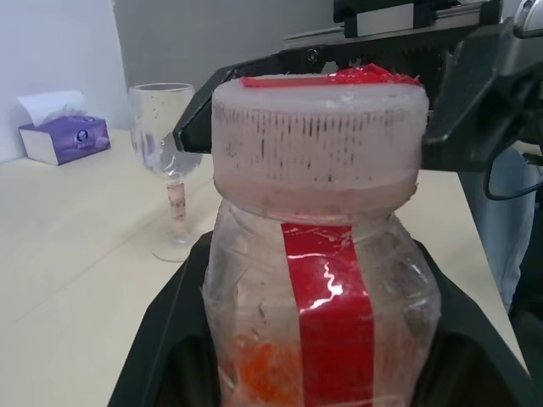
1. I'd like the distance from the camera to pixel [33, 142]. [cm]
It's about 58.3 centimetres away.
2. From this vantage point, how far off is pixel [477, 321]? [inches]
Close to 2.5 inches.
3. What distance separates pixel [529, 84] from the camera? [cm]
Close to 8.2 centimetres.
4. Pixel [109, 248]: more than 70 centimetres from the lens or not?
no
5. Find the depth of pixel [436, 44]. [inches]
I'd say 4.2 inches.
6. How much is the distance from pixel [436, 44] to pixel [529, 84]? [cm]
My estimate is 3.5 centimetres.
